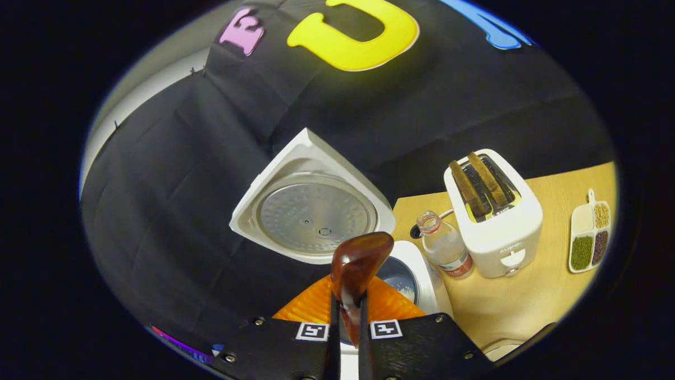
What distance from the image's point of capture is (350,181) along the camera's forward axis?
0.228 metres

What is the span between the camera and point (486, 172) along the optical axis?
0.628 ft

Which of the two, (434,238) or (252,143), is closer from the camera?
(434,238)

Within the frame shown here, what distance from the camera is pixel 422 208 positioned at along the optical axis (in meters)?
0.546

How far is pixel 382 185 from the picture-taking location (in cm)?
62.4

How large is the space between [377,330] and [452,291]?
0.326m

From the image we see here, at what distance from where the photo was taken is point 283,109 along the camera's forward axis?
54.8 cm

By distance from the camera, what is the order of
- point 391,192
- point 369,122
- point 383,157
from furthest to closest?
point 391,192 > point 383,157 > point 369,122

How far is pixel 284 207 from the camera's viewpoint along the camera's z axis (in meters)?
0.266

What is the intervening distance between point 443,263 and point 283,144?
2.121 feet

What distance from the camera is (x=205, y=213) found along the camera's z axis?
2.523 ft

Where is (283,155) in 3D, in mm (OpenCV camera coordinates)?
(-66, -48, 209)

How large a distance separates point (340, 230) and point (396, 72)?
415 millimetres

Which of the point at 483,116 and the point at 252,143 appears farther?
the point at 252,143

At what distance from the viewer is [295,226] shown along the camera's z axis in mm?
292

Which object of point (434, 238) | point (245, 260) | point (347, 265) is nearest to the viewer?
point (347, 265)

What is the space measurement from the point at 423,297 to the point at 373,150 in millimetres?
472

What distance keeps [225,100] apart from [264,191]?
70.4 centimetres

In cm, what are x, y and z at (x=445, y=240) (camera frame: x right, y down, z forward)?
(15.2, 7.9, 21.2)

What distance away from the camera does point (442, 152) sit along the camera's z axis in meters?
0.423

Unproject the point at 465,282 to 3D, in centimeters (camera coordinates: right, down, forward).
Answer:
(25.1, 20.6, 24.4)

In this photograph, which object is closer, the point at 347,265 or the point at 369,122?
the point at 347,265

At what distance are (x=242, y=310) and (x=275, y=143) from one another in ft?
3.347
